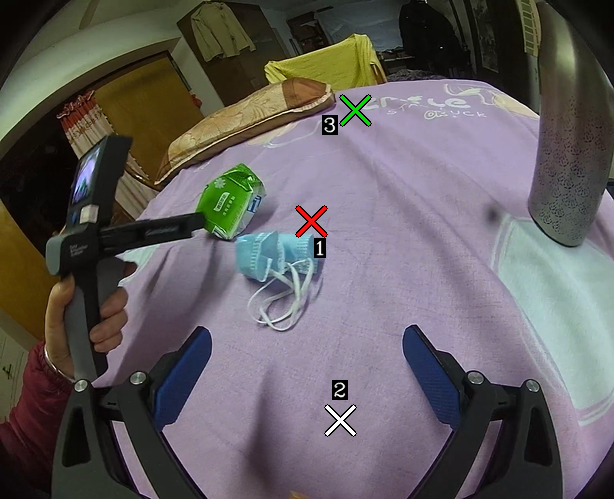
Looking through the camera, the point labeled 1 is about 217 mm away.
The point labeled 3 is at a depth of 401 mm.
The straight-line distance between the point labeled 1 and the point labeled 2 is 166 mm.
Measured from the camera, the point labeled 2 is 105 mm away.
